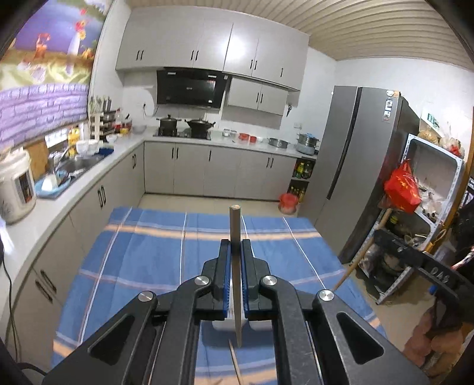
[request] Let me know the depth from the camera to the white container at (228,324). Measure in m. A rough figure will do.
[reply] 0.3
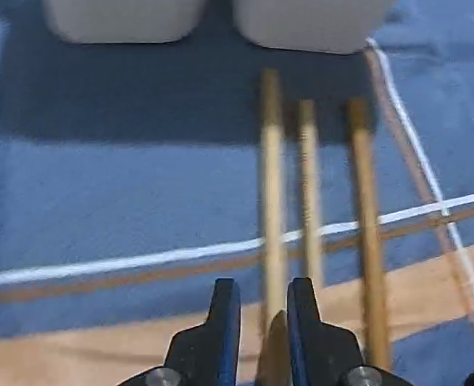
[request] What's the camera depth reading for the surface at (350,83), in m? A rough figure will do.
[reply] 0.2
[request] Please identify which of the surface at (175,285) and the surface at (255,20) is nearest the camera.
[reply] surface at (175,285)
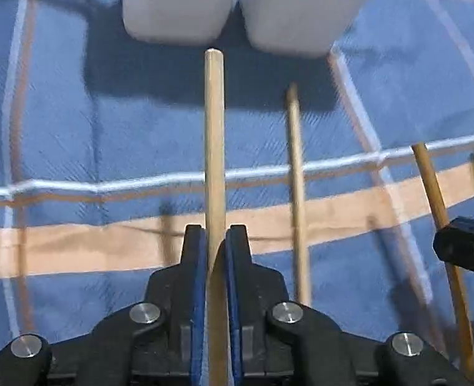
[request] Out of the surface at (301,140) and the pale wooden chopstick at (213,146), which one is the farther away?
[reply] surface at (301,140)
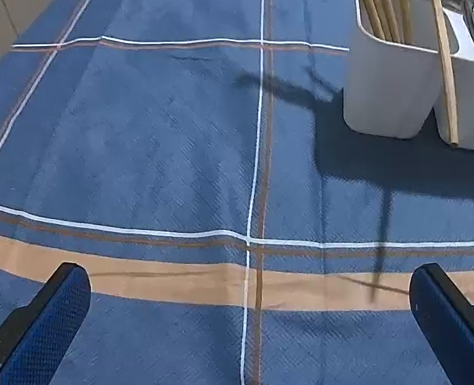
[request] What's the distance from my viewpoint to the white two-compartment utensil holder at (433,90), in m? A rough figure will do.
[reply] 0.2
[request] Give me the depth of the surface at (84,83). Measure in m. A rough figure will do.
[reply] 0.3
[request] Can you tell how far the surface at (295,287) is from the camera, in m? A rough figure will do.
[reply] 0.2
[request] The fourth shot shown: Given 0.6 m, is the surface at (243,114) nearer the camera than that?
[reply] Yep.
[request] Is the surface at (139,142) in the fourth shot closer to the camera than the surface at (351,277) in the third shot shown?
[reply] Nope.
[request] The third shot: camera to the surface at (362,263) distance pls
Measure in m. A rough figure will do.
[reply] 0.2
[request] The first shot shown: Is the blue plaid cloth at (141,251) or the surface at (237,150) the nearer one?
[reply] blue plaid cloth at (141,251)
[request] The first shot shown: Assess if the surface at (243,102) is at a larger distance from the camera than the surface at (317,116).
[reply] Nope.
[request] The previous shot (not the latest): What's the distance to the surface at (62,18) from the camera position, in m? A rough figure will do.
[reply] 0.2
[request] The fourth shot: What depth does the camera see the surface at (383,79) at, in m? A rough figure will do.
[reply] 0.2
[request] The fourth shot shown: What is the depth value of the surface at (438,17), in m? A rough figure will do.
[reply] 0.2
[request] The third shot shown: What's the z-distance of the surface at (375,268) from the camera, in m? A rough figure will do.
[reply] 0.2
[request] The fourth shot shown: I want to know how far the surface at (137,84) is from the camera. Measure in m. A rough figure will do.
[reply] 0.3
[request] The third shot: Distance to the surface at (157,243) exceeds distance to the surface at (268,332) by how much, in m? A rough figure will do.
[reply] 0.1
